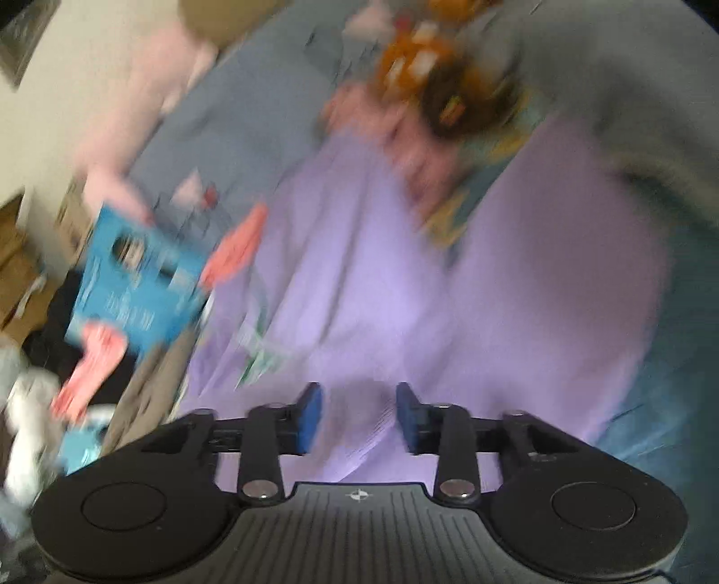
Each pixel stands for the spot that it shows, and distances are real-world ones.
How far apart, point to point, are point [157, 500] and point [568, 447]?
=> ~87 millimeters
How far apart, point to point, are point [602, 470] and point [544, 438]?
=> ~20 millimeters
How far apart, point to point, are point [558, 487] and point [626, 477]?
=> ~18 millimeters
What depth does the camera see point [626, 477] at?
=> The depth is 47 millimeters.
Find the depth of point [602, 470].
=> It's about 50 millimeters away.
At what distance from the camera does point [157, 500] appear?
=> The camera is 45 millimeters from point [157, 500].
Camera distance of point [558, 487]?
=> The depth is 49 millimeters.
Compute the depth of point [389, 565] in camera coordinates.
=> About 38 millimeters from the camera.
